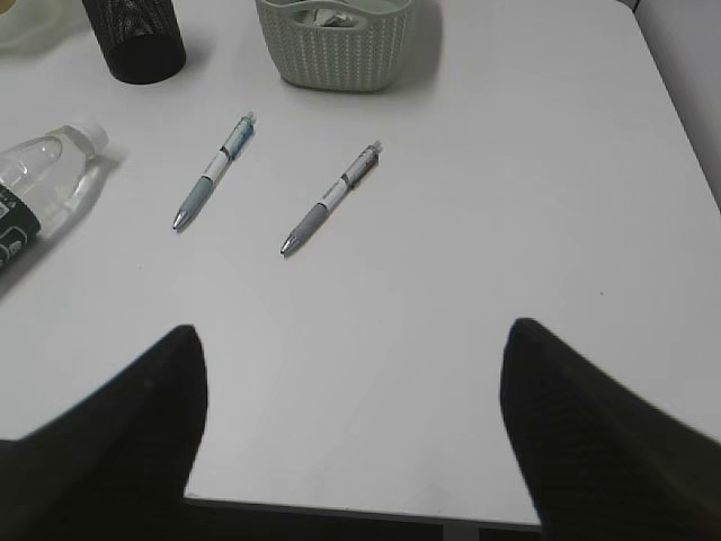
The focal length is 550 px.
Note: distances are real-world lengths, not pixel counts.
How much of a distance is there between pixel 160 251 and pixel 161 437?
1.162ft

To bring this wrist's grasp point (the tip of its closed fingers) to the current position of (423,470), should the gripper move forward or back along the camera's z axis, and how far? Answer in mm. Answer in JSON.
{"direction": "forward", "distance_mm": 209}

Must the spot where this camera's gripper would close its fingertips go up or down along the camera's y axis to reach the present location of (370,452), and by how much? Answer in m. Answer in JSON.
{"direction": "down", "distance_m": 0.097}

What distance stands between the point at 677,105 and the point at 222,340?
0.504 meters

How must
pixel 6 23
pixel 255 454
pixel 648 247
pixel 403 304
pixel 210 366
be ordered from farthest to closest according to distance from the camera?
pixel 6 23
pixel 648 247
pixel 403 304
pixel 210 366
pixel 255 454

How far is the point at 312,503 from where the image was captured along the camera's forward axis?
1.045 feet

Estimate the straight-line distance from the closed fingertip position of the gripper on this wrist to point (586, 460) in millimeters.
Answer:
51

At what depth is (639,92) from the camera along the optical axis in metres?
0.553

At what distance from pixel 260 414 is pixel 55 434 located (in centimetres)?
28.3

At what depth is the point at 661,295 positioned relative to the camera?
0.407 m

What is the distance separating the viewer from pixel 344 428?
34.4 centimetres

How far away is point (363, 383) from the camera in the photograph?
1.188ft

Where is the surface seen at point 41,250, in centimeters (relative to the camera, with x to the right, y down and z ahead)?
(-24.7, 0.1, 42.8)

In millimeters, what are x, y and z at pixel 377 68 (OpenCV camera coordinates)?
(14, -170, 520)

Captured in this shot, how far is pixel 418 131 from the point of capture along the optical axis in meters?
0.516

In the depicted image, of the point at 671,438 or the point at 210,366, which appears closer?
the point at 671,438

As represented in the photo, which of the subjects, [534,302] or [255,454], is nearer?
[255,454]

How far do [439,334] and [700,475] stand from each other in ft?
1.052

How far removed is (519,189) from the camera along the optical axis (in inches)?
18.54

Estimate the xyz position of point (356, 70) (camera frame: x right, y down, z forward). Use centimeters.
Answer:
(-0.6, -16.8, 52.0)

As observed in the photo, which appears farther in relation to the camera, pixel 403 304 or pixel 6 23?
pixel 6 23

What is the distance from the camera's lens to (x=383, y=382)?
0.363 meters

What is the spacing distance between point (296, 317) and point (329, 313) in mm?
23

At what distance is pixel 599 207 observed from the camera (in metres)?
0.459

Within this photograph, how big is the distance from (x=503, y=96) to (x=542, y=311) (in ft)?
0.814

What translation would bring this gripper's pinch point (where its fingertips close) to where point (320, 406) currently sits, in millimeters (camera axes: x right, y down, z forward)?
(-26, 74, 232)

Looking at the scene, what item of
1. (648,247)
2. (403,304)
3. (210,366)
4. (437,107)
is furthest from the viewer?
(437,107)
